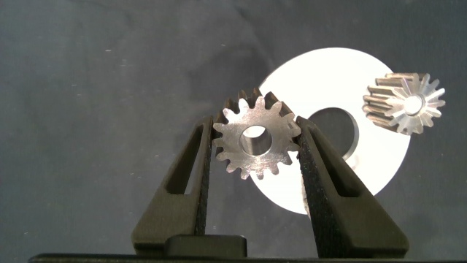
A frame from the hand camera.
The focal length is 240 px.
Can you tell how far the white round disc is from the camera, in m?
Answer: 0.176 m
